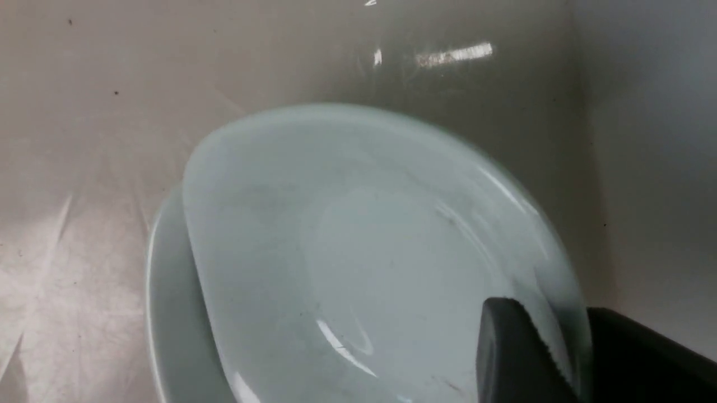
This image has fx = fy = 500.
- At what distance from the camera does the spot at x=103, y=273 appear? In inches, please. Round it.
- 7 in.
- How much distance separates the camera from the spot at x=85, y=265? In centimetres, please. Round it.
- 19 cm.
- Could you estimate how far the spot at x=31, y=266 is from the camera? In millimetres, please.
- 187 mm.
